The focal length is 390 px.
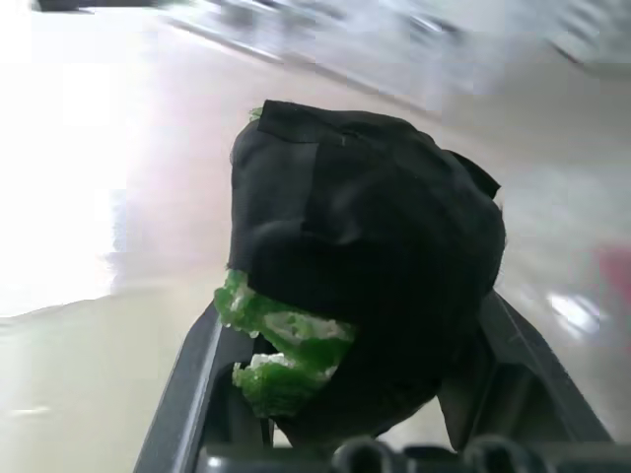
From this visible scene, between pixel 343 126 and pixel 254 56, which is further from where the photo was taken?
pixel 254 56

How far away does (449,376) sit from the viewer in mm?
72

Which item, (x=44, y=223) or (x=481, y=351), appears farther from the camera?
(x=44, y=223)

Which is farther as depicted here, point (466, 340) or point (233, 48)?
point (233, 48)

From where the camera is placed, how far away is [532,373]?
61mm

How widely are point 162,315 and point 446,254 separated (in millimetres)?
120

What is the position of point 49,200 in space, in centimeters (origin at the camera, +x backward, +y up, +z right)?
(-18.7, 1.8, -12.9)

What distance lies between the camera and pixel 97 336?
5.46 inches

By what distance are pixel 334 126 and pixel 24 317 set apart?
0.465 feet

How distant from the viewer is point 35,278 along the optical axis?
0.505 ft

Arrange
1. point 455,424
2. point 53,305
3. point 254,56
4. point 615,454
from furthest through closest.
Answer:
point 254,56, point 53,305, point 455,424, point 615,454

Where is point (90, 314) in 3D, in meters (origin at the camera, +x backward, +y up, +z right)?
(-0.145, -0.029, -0.085)

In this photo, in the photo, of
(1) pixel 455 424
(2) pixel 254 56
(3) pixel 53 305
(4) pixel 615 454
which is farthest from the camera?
(2) pixel 254 56

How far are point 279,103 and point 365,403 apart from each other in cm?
5.6

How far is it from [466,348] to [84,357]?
127mm

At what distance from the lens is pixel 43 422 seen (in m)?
0.118

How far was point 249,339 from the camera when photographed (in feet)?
0.217

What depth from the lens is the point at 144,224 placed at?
180 mm

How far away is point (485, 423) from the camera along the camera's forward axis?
0.066 meters

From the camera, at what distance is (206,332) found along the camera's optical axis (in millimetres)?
71

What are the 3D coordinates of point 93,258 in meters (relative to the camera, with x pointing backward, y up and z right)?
(-0.164, -0.009, -0.094)

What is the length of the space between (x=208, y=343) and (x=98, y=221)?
0.141 metres

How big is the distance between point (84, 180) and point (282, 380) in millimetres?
188
